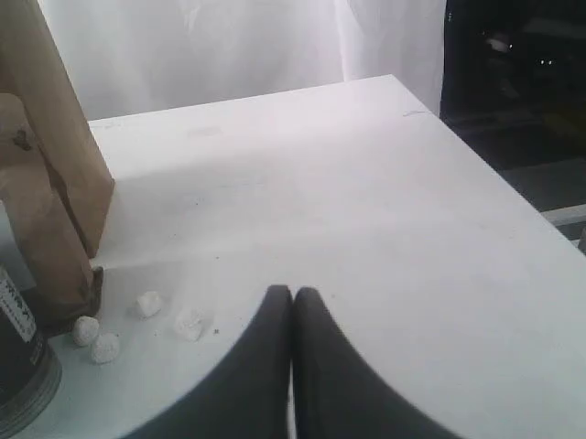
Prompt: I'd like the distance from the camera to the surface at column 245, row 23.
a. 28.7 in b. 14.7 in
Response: a

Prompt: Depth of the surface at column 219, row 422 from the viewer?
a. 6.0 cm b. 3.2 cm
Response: a

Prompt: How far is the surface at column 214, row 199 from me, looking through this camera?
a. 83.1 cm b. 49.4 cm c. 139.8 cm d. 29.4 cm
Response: b

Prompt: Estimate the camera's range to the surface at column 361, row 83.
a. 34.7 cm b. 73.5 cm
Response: b

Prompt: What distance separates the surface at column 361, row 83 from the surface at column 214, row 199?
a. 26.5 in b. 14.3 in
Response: b

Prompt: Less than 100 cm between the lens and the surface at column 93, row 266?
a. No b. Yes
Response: b

